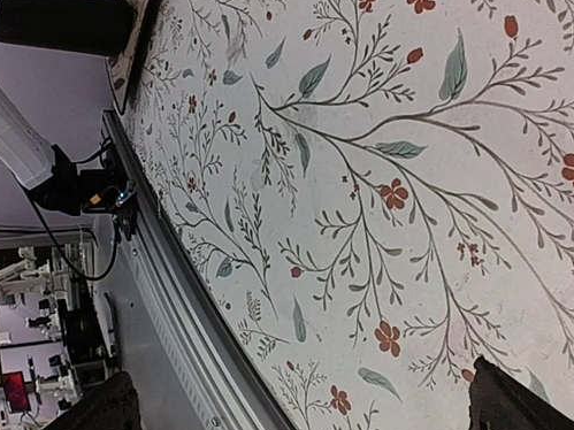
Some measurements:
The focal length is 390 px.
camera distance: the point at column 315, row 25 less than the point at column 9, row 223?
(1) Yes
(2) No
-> (1) Yes
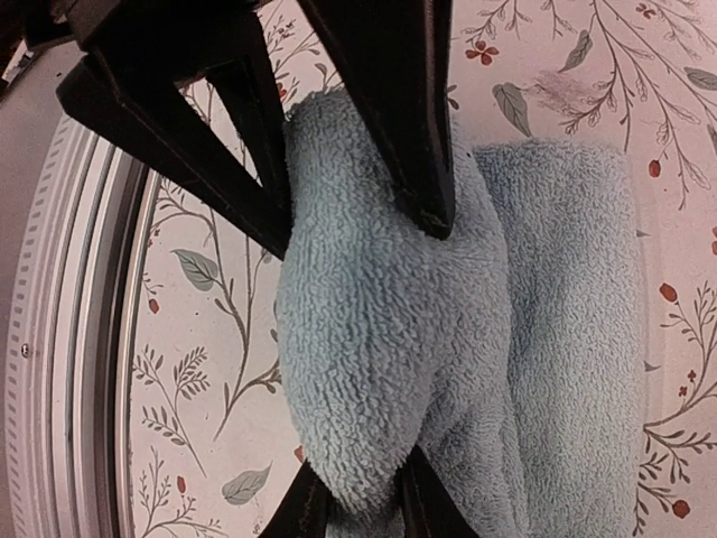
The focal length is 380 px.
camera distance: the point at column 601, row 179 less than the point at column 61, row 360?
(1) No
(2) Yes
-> (2) Yes
